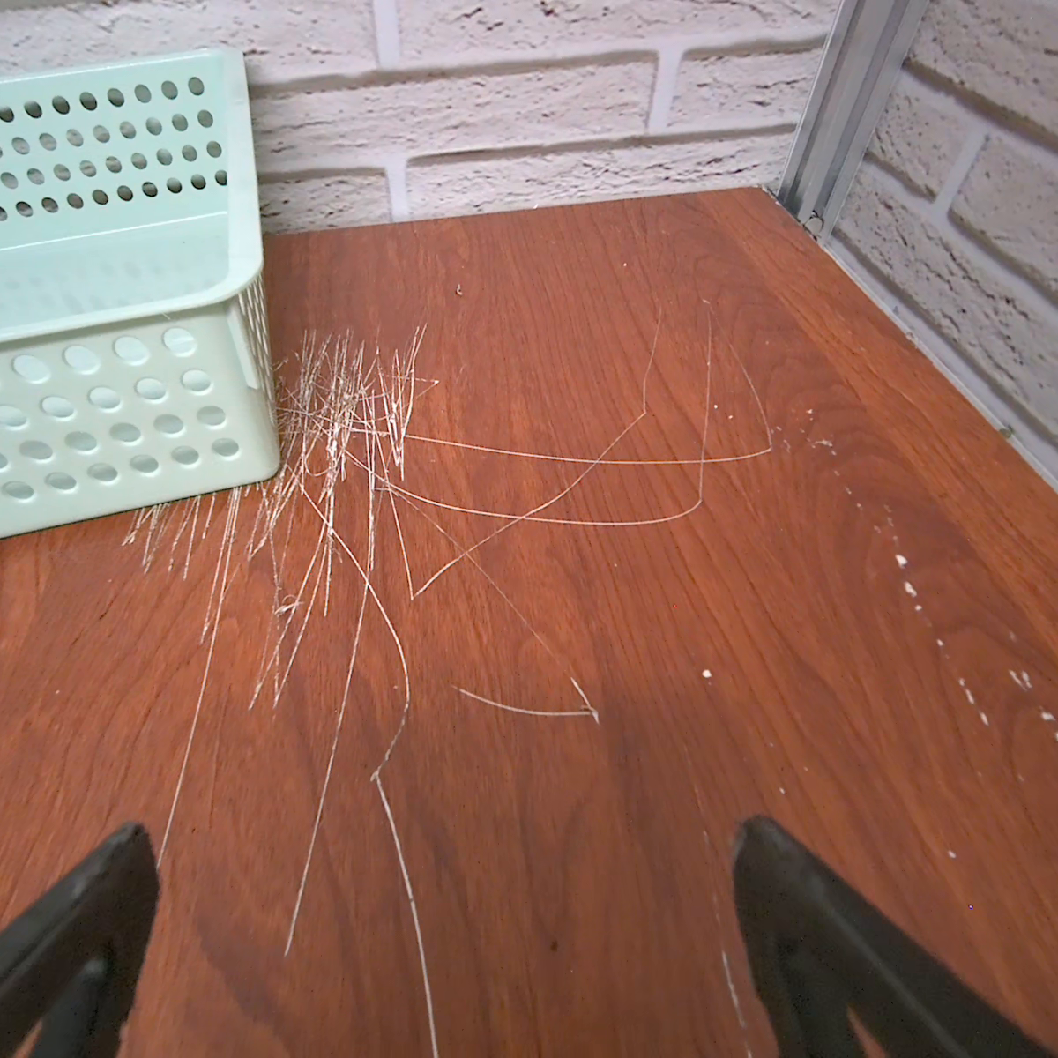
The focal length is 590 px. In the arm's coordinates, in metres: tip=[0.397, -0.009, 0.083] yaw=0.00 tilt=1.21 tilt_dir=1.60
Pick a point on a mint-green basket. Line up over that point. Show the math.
Mint-green basket: pixel (35, 372)
Spot straight below the gripper: (476, 947)
Gap right in the image ≈ -0.133 m
Gap up in the image ≈ 0.130 m
Image right, in the arm's axes = (cos(yaw), sin(yaw)) = (cos(0.00), sin(0.00)) = (1.000, 0.000)
Image up, in the arm's axes = (-sin(yaw), cos(yaw)) = (0.000, 1.000)
Move = gap right · image right + gap up · image up = -0.133 · (1.000, 0.000) + 0.130 · (0.000, 1.000) = (-0.133, 0.130) m
Target = tip + move = (0.397, -0.009) + (-0.133, 0.130) = (0.264, 0.121) m
Distance to move = √((-0.133)² + 0.130²) = 0.186 m
Lined up already (within 0.02 m)? 0.186 ≥ 0.02, so no
